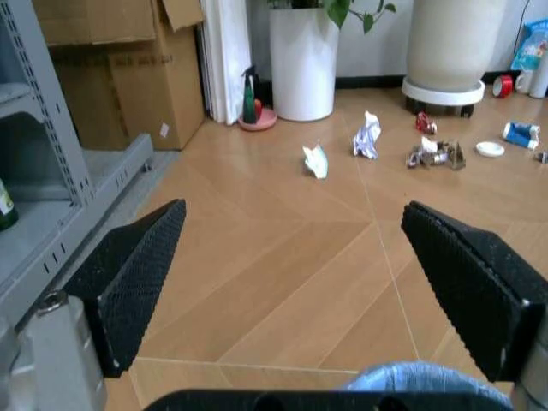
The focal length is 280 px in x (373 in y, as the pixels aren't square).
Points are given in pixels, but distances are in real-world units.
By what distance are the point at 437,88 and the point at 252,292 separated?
125.0cm

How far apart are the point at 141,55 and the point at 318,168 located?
30.34 inches

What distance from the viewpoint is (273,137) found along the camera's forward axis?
129.9 cm

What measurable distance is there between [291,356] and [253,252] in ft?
0.878

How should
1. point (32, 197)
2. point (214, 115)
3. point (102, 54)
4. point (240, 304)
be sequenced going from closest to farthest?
point (240, 304), point (32, 197), point (102, 54), point (214, 115)

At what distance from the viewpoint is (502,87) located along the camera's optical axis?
1535 millimetres

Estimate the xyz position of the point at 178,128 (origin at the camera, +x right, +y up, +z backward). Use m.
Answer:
(-0.405, 0.258, -1.199)

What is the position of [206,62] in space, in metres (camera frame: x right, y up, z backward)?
(-0.323, 0.535, -1.367)

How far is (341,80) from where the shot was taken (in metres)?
1.830

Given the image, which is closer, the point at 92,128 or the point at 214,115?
the point at 92,128

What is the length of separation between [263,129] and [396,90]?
94.7 centimetres

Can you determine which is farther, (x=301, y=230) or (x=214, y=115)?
(x=214, y=115)

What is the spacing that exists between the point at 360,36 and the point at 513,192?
1162 millimetres

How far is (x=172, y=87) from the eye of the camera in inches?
45.20

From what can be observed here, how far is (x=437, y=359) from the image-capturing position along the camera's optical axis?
523 millimetres

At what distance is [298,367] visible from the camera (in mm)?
528

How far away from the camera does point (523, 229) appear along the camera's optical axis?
0.765 metres

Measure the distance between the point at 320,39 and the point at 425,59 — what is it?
52.5 cm

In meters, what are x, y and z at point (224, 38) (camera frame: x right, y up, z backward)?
(-0.219, 0.583, -1.276)

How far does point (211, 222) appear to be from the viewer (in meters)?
0.864

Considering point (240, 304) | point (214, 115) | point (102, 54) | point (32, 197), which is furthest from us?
point (214, 115)

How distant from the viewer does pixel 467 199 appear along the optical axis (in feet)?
2.885

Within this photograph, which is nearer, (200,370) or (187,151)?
(200,370)
